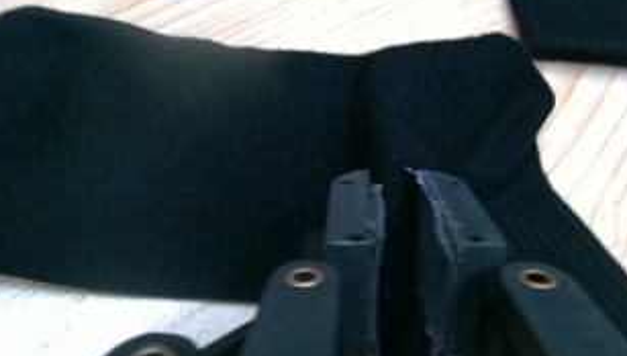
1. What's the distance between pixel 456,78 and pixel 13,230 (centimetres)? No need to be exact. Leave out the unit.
12
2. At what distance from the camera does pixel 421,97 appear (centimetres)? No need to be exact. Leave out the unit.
12
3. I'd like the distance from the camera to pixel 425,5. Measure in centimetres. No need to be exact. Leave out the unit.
17
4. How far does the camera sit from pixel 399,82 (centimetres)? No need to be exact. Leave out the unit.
13
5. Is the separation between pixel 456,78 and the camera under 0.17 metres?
Yes.
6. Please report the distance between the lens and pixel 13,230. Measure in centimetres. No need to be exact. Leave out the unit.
9
